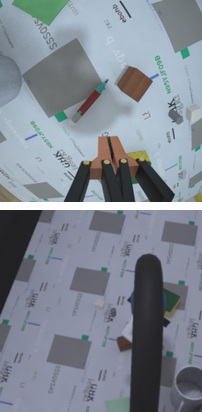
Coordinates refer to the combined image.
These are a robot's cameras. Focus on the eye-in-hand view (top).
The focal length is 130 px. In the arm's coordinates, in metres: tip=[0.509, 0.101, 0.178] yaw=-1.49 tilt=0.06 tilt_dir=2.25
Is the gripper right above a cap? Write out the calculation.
Cap: at (175, 117)
Where the gripper would land: (103, 111)
Gap right in the image ~ 0.120 m
Gap up in the image ~ -0.001 m
Image right, in the arm's axes = (cos(yaw), sin(yaw)) = (cos(-1.49), sin(-1.49)) = (0.081, -0.997)
Image up, in the arm's axes = (-sin(yaw), cos(yaw)) = (0.997, 0.081)
Move = gap right * image right + gap up * image up = 0.120 * (0.081, -0.997) + (-0.001) * (0.997, 0.081) = (0.009, -0.120) m
New position = tip + move = (0.509, 0.101) + (0.009, -0.120) = (0.518, -0.019) m
Length of the move = sqrt(0.009**2 + (-0.120)**2) = 0.120 m
Lined up (within 0.02 m)? 0.120 >= 0.02, so no
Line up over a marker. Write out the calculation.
Marker: at (87, 104)
Where the gripper would land: (103, 111)
Gap right in the image ~ -0.026 m
Gap up in the image ~ 0.015 m
Image right, in the arm's axes = (cos(yaw), sin(yaw)) = (cos(-1.49), sin(-1.49)) = (0.081, -0.997)
Image up, in the arm's axes = (-sin(yaw), cos(yaw)) = (0.997, 0.081)
Move = gap right * image right + gap up * image up = -0.026 * (0.081, -0.997) + 0.015 * (0.997, 0.081) = (0.013, 0.027) m
New position = tip + move = (0.509, 0.101) + (0.013, 0.027) = (0.522, 0.128) m
Length of the move = sqrt(0.013**2 + 0.027**2) = 0.030 m
Already lined up (within 0.02 m)? 0.030 >= 0.02, so no
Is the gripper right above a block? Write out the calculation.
Block: at (134, 83)
Where the gripper would land: (103, 111)
Gap right in the image ~ 0.034 m
Gap up in the image ~ 0.053 m
Image right, in the arm's axes = (cos(yaw), sin(yaw)) = (cos(-1.49), sin(-1.49)) = (0.081, -0.997)
Image up, in the arm's axes = (-sin(yaw), cos(yaw)) = (0.997, 0.081)
Move = gap right * image right + gap up * image up = 0.034 * (0.081, -0.997) + 0.053 * (0.997, 0.081) = (0.056, -0.030) m
New position = tip + move = (0.509, 0.101) + (0.056, -0.030) = (0.565, 0.071) m
Length of the move = sqrt(0.056**2 + (-0.030)**2) = 0.064 m
Lined up (within 0.02 m)? 0.064 >= 0.02, so no
